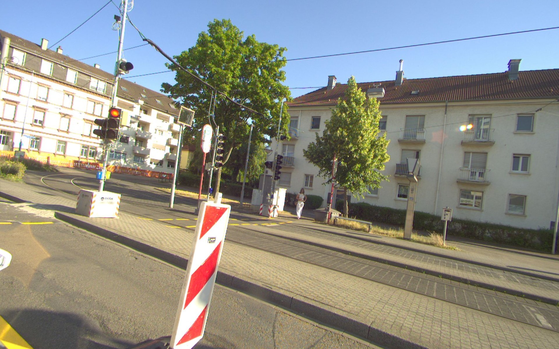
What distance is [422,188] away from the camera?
23.9m

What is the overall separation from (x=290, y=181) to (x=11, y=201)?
23.6m

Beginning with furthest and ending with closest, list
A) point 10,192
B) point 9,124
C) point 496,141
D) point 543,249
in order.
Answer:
point 9,124, point 496,141, point 543,249, point 10,192

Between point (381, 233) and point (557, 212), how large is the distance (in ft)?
36.5

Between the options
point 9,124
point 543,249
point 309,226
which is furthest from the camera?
point 9,124

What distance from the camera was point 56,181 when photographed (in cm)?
1811

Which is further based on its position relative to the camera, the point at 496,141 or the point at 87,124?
the point at 87,124

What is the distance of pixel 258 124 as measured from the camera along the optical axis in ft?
68.8

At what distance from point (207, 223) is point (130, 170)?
38.9 metres

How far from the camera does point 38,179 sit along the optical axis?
17237 mm

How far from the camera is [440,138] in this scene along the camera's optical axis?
77.3 feet

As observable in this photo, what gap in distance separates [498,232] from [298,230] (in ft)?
46.1

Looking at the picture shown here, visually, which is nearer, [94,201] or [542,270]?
[94,201]

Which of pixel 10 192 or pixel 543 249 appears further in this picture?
pixel 543 249

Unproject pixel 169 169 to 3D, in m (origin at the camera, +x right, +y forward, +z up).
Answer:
(-21.69, 56.05, 2.38)

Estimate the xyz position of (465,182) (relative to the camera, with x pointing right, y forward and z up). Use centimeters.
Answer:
(1417, 2206, -4)

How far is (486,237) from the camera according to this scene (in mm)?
18184

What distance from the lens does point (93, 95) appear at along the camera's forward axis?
144ft

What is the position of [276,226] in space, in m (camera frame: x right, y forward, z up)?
(-0.18, 12.32, -1.83)

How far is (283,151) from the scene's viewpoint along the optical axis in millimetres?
31033

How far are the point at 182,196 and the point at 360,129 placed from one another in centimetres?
1251

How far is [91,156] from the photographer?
44.7 metres

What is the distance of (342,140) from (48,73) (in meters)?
44.8
